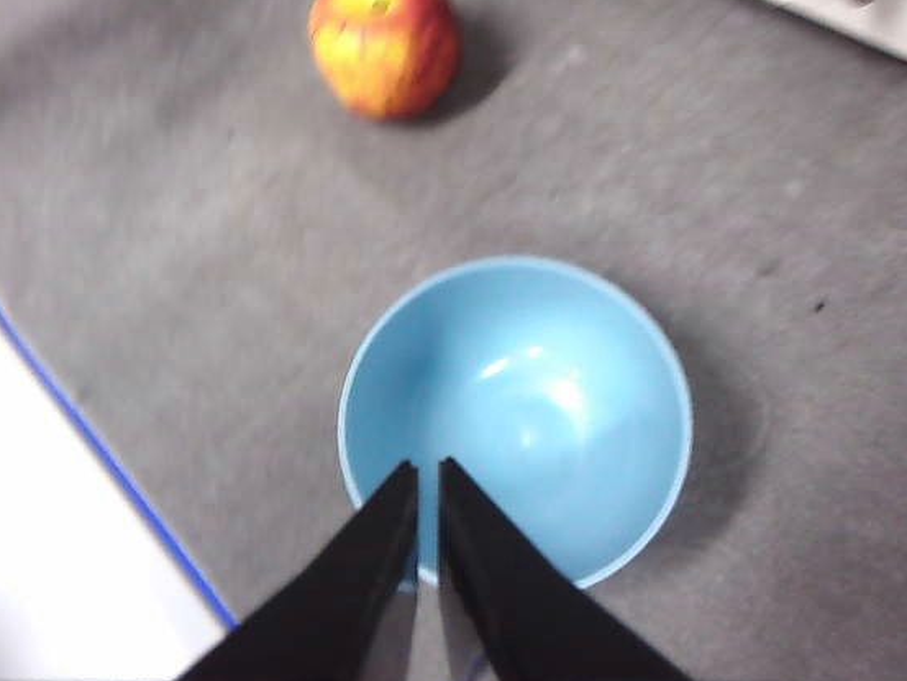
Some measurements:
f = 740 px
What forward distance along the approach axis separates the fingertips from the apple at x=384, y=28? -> about 24.9 cm
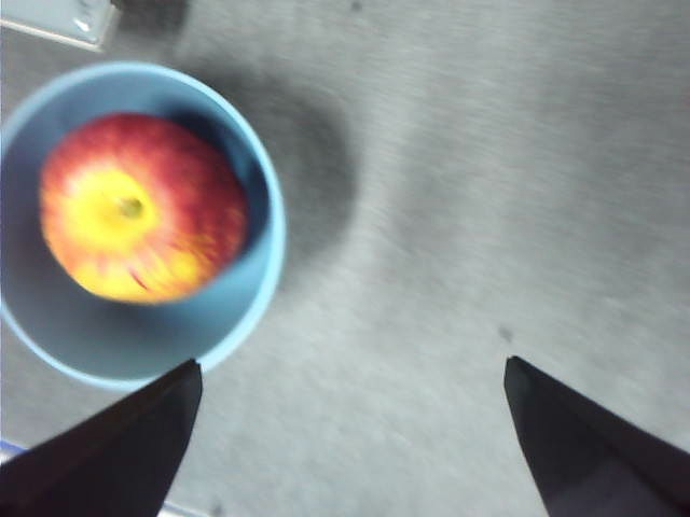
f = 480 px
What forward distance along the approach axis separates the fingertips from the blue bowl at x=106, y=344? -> about 7.3 cm
